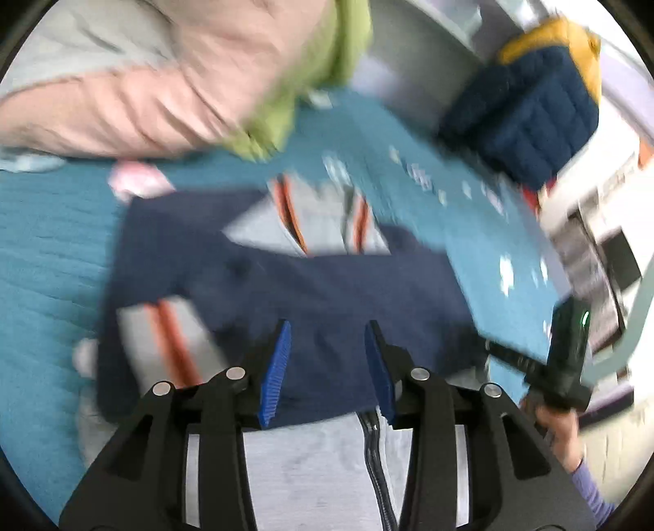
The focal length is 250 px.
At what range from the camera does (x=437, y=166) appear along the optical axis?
0.637m

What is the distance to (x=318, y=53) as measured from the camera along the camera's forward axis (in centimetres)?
22.2

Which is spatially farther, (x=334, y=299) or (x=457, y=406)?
(x=334, y=299)

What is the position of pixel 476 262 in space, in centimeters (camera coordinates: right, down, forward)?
(30.3, -0.1, 44.6)

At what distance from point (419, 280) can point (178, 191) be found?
303mm

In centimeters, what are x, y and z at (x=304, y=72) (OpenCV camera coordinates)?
(-2.7, -22.8, 23.4)

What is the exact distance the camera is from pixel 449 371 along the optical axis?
0.254m

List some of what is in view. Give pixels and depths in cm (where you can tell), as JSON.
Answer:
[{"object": "teal bed cover", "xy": [49, 262]}, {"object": "zipper", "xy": [374, 458], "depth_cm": 17.1}, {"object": "navy jacket", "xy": [319, 294], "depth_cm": 23.1}]

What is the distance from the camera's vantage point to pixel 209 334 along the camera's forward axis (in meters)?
0.169

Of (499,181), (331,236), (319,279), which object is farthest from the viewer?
(499,181)

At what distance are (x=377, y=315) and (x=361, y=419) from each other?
10.7cm

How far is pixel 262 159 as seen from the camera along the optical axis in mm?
306

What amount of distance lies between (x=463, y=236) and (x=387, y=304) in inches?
12.65

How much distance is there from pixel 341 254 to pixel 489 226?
569 mm

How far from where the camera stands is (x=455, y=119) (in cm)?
57.2

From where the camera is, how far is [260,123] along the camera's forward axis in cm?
26.8

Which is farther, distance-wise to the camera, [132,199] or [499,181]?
[499,181]

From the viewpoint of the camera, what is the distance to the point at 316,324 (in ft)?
0.700
